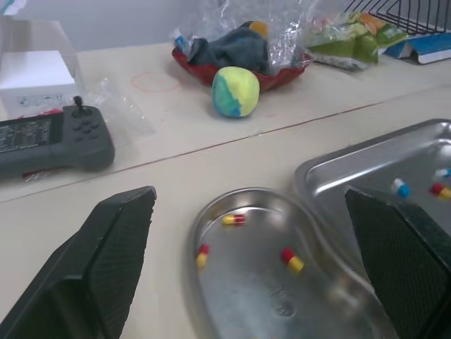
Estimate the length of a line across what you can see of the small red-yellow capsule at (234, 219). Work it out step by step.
Actual size ≈ 2.1 cm
Opposite edges: (222, 219), (244, 219)
Apparent size = 244 − 222 = 22 px
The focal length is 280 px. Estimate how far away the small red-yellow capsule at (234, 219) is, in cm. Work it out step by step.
Distance from the camera = focal length × actual size / apparent size = 280 × 2.1 / 22 = 26.7 cm
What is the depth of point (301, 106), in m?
0.430
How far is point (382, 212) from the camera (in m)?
0.079
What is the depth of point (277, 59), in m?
0.428
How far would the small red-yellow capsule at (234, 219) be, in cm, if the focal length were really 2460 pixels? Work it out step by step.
Distance from the camera = focal length × actual size / apparent size = 2460 × 2.1 / 22 = 234.8 cm
